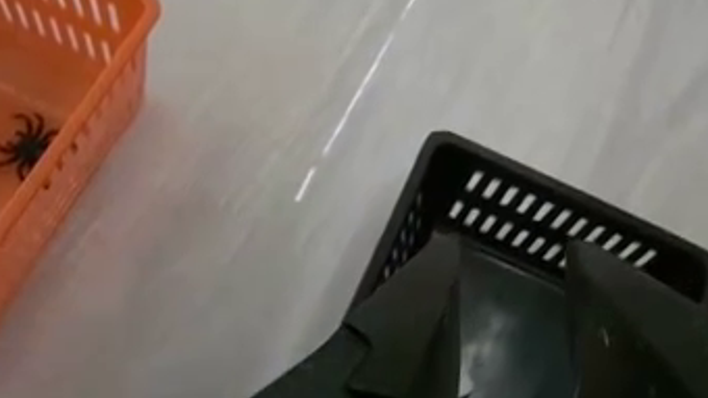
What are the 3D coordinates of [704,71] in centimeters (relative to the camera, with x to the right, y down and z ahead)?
(17.0, -6.1, 30.4)

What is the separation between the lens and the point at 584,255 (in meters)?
0.096

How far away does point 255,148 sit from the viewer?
279 mm

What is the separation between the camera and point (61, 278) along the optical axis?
26.0 cm

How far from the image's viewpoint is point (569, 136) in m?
0.289

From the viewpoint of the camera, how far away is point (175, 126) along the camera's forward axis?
0.280m

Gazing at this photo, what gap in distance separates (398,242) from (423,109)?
0.085 m

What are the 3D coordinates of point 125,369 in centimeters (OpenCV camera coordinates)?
(-7.8, 5.9, 25.2)

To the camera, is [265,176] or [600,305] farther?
[265,176]

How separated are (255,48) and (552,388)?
0.602 feet

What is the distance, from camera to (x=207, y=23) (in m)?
0.294

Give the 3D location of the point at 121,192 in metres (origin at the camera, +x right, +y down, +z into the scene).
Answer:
(-0.087, -0.003, 0.271)

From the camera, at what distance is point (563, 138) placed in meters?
0.289

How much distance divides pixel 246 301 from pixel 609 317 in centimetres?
19.5

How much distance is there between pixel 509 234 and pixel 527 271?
21 millimetres

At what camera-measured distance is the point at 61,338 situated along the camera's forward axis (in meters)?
0.254

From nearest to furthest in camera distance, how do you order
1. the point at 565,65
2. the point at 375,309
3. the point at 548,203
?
the point at 375,309 → the point at 548,203 → the point at 565,65

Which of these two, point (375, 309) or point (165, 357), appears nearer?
point (375, 309)

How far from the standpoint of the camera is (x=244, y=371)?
25.4 cm

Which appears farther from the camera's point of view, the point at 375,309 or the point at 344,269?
the point at 344,269

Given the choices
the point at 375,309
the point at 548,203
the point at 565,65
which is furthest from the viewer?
the point at 565,65

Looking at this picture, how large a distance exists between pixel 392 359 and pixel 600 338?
3.2 centimetres

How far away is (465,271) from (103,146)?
0.143 metres
